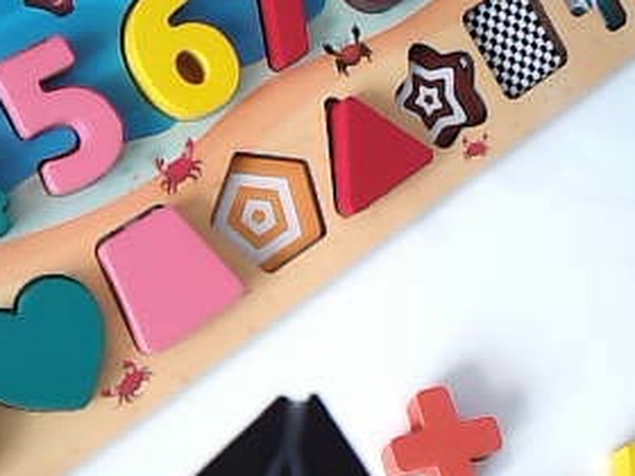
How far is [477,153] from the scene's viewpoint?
0.340 m

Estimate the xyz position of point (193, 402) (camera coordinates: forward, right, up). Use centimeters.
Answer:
(28.7, -3.4, -4.6)

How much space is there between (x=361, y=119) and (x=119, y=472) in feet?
0.413

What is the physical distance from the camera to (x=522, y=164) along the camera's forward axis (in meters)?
0.348

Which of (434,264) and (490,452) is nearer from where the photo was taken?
(490,452)

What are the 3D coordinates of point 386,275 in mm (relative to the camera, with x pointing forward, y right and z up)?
(318, 21, -12)

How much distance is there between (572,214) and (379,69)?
0.268 ft

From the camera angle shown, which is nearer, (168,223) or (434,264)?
(168,223)

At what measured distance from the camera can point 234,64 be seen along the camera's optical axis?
29.9 centimetres

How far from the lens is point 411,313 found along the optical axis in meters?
0.314

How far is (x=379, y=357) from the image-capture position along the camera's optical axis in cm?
30.5

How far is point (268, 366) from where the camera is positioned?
297 mm

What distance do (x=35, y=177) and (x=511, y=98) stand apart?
0.527ft

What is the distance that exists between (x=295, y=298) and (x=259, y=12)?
0.086m

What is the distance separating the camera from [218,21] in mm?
306

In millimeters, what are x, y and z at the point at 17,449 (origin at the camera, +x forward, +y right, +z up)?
(267, -77, -55)

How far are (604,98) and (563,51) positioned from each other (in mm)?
24

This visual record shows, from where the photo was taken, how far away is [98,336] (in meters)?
0.274

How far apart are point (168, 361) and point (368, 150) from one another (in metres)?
0.088

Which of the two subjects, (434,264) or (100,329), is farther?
(434,264)

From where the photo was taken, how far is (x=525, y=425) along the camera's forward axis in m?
0.305
